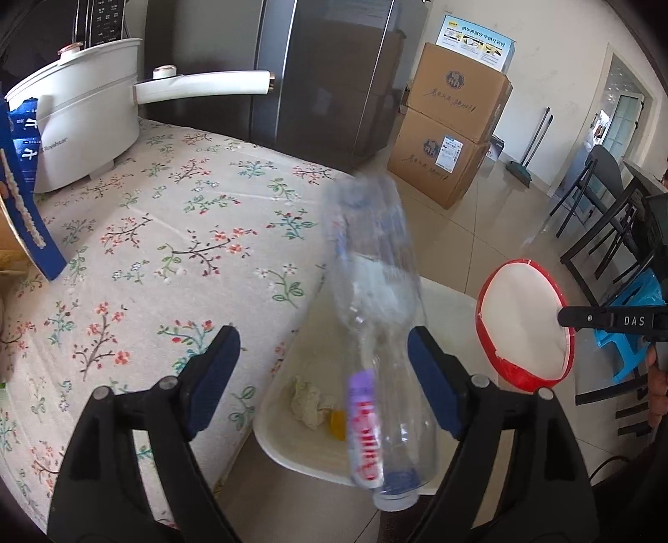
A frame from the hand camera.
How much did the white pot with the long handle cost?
Can't tell from the photo
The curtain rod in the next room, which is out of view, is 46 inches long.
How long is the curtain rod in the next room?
46 inches
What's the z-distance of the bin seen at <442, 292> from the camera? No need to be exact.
about 11 in
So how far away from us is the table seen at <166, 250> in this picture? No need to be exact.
about 7 in
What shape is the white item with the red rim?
Round, roughly oval
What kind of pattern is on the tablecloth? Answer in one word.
Floral
